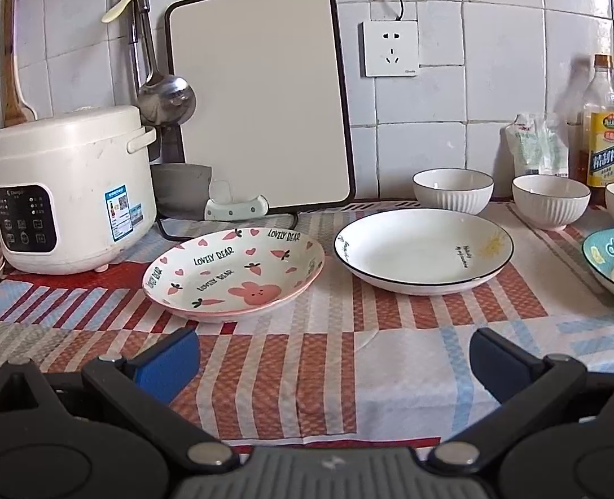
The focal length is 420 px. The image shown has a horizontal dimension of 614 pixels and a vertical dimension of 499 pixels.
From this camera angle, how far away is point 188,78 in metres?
0.620

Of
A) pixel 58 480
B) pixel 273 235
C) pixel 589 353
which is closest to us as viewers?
pixel 58 480

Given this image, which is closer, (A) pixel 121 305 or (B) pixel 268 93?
(A) pixel 121 305

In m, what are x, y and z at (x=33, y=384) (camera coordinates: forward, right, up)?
(0.076, -0.061, -0.030)

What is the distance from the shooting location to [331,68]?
596 mm

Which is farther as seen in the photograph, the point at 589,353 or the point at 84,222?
the point at 84,222

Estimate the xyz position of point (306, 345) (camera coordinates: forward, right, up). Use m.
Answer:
(0.364, -0.001, -0.084)

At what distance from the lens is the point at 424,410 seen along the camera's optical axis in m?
0.298

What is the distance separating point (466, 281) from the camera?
372 millimetres

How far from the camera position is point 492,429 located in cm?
6.5

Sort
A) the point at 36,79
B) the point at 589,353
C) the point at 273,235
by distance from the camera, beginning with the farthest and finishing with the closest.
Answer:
the point at 36,79 > the point at 273,235 > the point at 589,353

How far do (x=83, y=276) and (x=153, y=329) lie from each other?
19.6 centimetres

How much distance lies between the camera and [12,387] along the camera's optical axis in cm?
7.6

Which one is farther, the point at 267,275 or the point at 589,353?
the point at 267,275

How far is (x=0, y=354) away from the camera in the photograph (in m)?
0.359

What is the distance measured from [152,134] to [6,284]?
12.70 inches

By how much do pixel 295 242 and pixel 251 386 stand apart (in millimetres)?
223

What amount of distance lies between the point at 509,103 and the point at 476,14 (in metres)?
0.161

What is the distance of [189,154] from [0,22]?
54.9cm

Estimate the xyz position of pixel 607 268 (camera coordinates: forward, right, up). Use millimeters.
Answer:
(394, 343, -26)

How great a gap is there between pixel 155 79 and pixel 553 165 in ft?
2.146

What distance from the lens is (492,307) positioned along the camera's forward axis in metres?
0.381

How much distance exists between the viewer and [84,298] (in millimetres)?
467
